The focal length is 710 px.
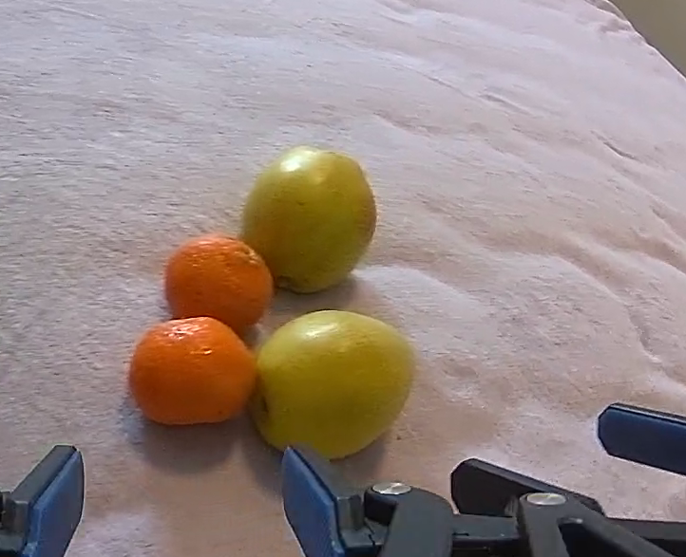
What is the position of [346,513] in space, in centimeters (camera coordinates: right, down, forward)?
(0.2, 3.8, 11.1)

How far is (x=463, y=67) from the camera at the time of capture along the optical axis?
0.607 meters

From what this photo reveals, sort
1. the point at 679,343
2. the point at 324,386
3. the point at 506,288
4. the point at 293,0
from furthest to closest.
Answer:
the point at 293,0 > the point at 679,343 > the point at 506,288 > the point at 324,386

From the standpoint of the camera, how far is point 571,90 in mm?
683

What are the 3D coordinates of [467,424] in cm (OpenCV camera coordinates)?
(6.1, 6.8, 33.0)

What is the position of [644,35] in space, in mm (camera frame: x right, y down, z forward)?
(894, -678, 1825)

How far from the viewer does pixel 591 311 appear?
0.427m

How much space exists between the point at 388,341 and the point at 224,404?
0.071m

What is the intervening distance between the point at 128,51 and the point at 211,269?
8.87 inches

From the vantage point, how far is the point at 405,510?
104 mm

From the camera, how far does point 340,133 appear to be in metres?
0.456

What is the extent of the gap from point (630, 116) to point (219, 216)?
528mm

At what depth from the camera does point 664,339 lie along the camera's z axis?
17.53 inches

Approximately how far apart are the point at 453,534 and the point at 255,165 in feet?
1.072

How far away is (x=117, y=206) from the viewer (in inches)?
13.34

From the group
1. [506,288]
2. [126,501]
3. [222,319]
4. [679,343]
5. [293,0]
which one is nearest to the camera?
[126,501]

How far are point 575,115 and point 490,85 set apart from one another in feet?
0.321

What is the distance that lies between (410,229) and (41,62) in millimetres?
251

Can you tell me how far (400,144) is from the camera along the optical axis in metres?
0.473

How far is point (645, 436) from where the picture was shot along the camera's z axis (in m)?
0.221

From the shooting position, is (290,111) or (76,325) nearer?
(76,325)

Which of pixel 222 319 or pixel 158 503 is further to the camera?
pixel 222 319

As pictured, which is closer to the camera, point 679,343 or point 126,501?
point 126,501
